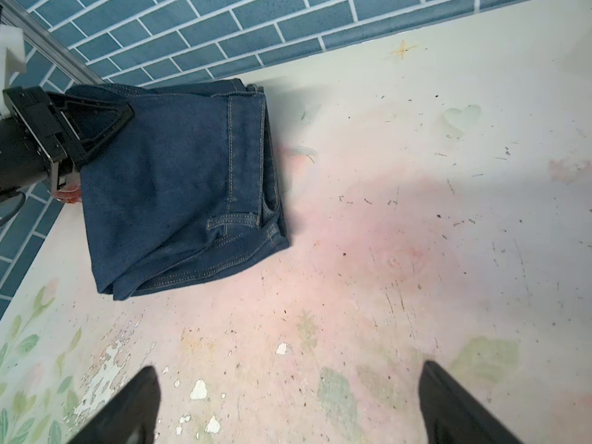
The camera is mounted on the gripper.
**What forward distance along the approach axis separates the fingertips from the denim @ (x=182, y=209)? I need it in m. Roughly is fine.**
0.24 m.

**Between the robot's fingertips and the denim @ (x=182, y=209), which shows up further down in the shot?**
The robot's fingertips.

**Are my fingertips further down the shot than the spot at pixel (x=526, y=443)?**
No.

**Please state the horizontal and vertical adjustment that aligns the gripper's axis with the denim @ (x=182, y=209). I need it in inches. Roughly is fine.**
4 in left, 3 in down.

